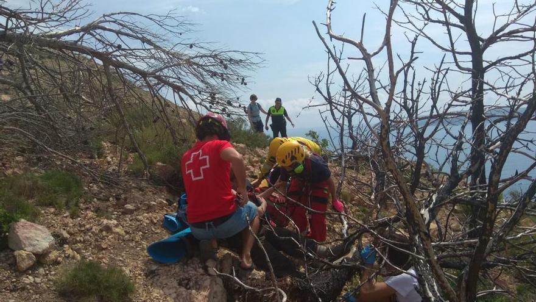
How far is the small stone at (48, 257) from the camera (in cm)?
382.8
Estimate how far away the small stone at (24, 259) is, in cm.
366.6
